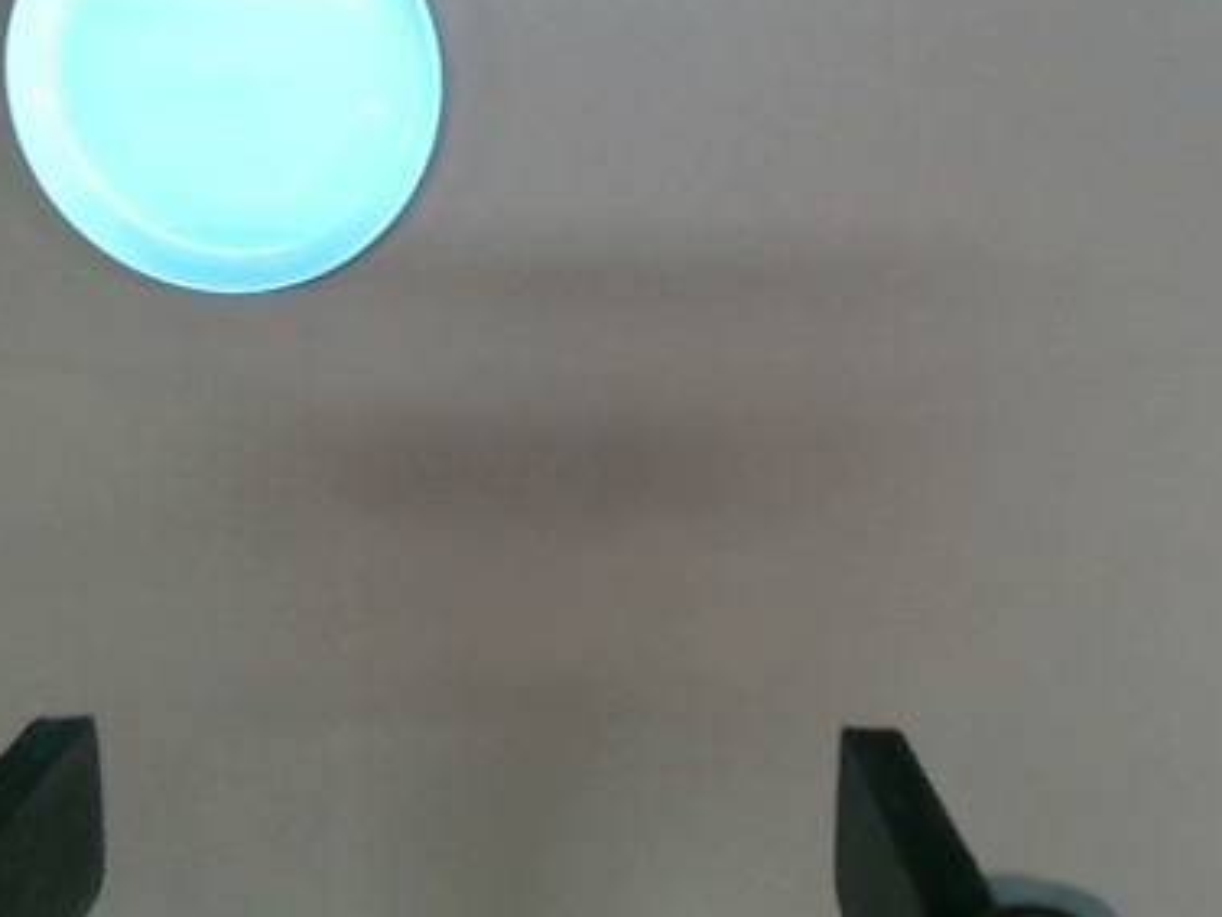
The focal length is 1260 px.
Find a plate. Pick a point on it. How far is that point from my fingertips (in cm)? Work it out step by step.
Where the fingertips would meet: at (481, 759), depth ≈ 16.4 cm
Plate: at (219, 34), depth ≈ 55.3 cm
Forward = object depth - fingertip depth = 55.3 - 16.4 = 38.9 cm
Right of the fingertips ≈ -14.1 cm
Down from the fingertips ≈ -17.7 cm
Total distance = √(forward² + right² + down²) = √(38.9² + (-14.1)² + (-17.7)²) = 45.0 cm
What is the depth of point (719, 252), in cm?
58.4
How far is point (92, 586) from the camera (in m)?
0.604
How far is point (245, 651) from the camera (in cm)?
61.5
